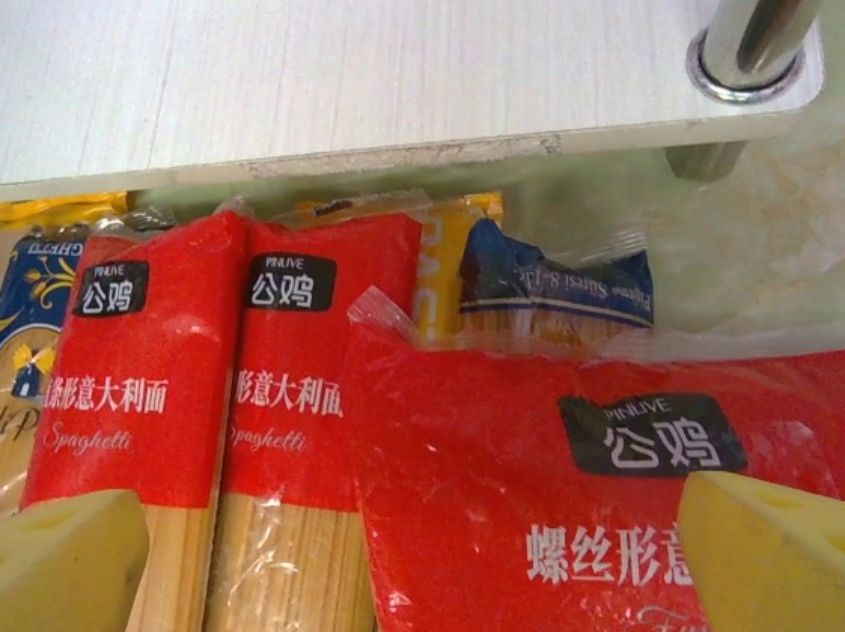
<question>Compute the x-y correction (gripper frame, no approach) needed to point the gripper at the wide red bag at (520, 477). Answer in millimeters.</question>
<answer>Move 29mm right and 35mm down.</answer>
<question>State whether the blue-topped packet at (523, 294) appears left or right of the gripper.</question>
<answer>I'm going with right.</answer>
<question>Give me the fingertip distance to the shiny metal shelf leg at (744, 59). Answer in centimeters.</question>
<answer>Roughly 15.4cm.</answer>
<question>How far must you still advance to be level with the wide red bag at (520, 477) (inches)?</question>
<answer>1.7in or so.</answer>
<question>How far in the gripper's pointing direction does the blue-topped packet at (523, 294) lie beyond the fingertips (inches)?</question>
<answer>Around 4.3in to go.</answer>
